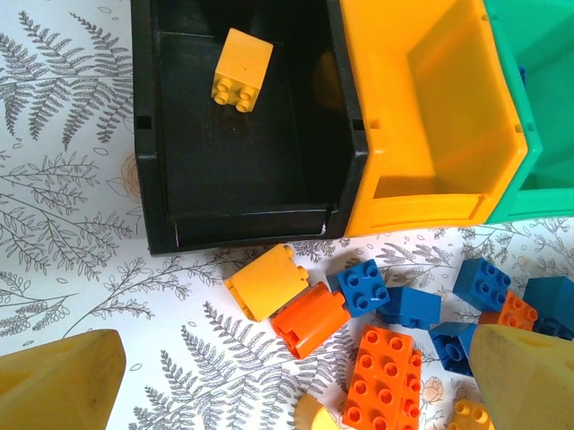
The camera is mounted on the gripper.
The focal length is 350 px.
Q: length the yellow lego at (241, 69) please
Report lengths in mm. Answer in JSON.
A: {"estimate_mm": 48}
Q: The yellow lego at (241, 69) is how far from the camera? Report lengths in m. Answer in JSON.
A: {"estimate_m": 0.233}
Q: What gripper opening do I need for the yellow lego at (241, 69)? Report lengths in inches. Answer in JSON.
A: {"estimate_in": 1.3}
